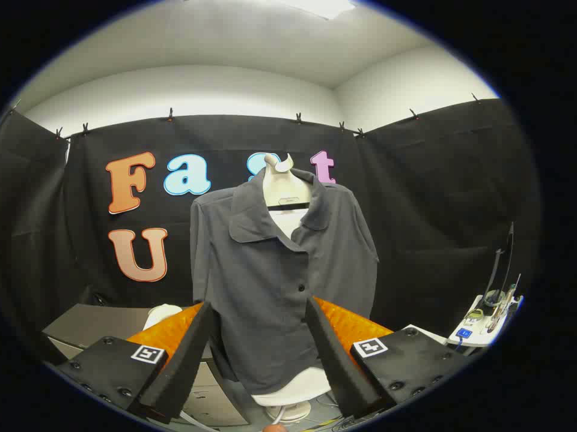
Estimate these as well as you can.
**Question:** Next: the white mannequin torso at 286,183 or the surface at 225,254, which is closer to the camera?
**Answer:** The surface at 225,254.

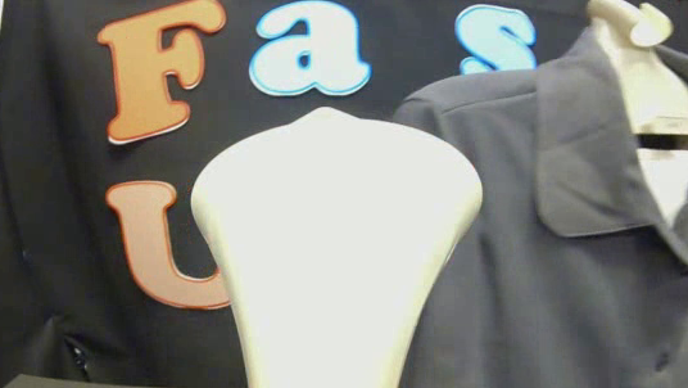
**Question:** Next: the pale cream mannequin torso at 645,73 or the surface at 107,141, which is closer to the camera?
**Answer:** The pale cream mannequin torso at 645,73.

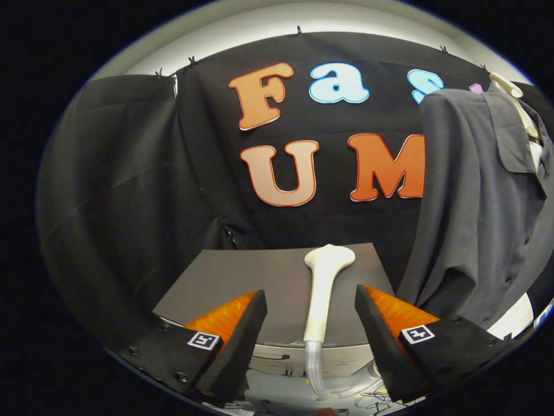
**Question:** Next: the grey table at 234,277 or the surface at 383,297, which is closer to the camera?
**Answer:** The surface at 383,297.

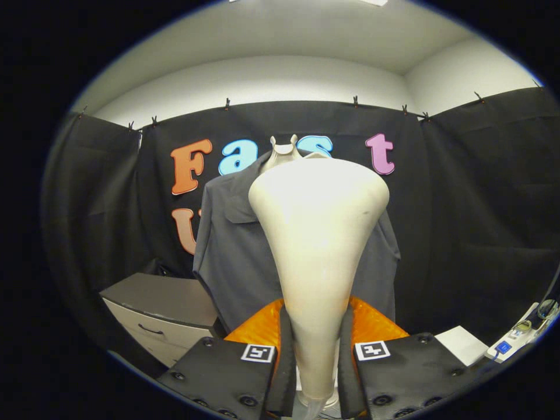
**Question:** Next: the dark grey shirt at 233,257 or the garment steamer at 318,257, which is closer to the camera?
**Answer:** The garment steamer.

